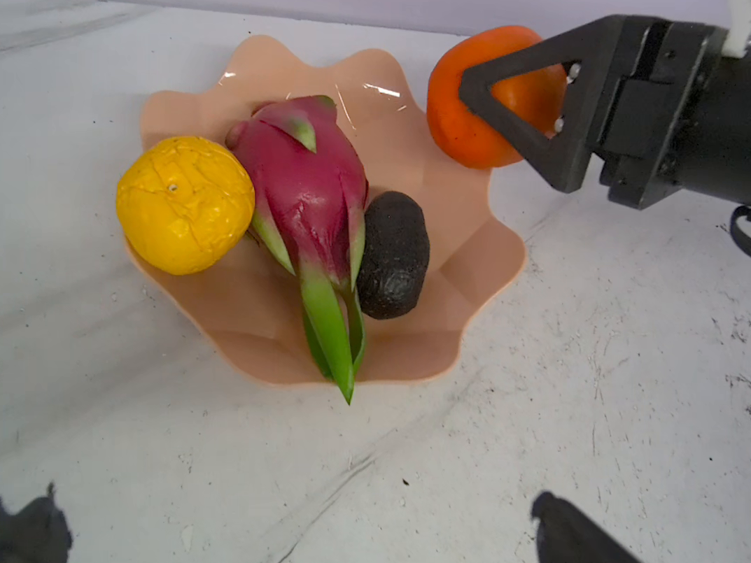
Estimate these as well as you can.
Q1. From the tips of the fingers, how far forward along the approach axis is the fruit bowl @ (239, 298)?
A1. 19.6 cm

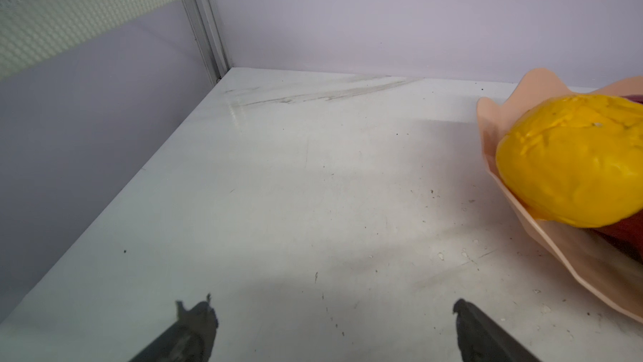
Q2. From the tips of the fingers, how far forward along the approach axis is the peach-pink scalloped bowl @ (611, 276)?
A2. 5.4 cm

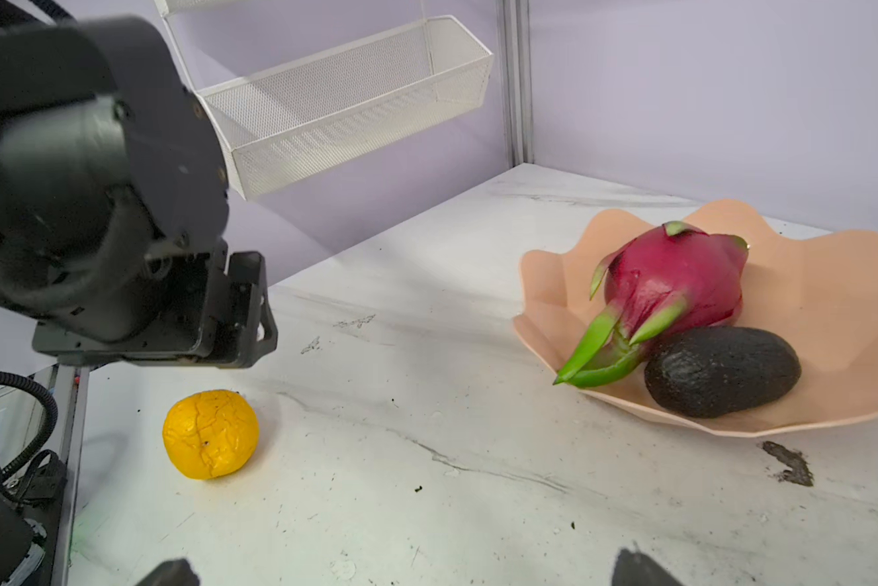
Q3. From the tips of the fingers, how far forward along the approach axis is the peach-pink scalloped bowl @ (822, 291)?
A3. 23.3 cm

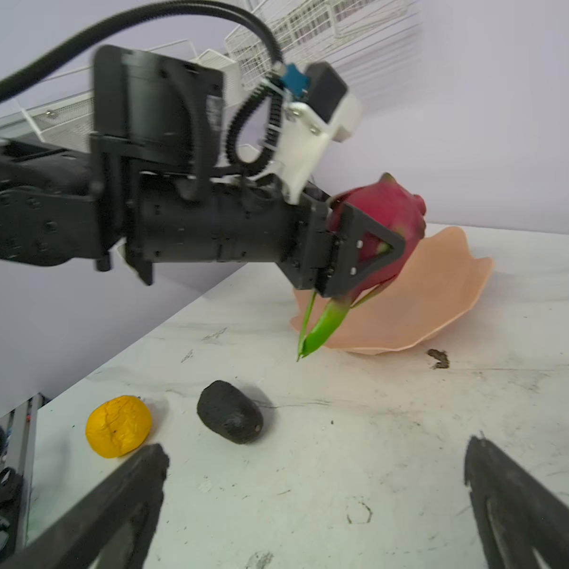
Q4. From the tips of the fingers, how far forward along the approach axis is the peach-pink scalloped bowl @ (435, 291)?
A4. 30.5 cm

